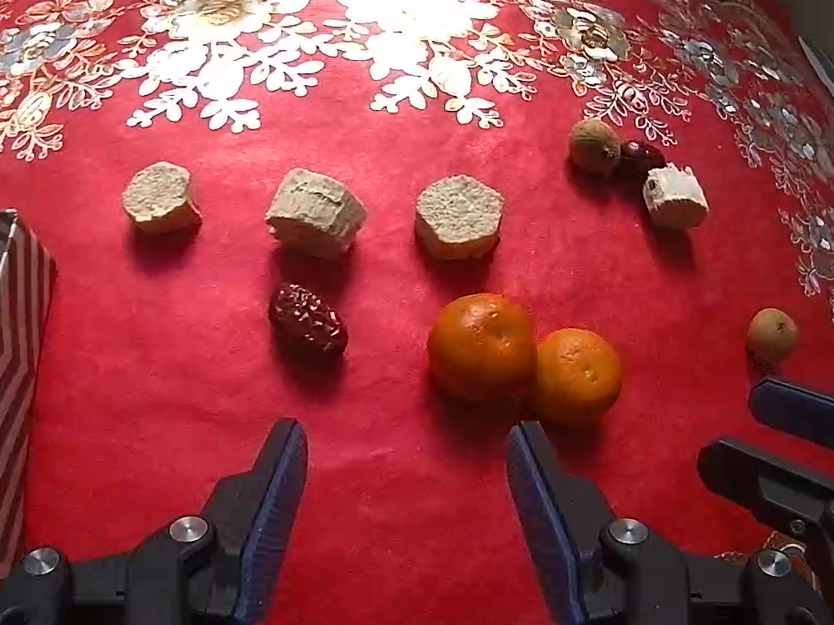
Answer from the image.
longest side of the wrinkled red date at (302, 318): 3 centimetres
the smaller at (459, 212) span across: 3 centimetres
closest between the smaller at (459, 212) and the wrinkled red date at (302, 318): the wrinkled red date
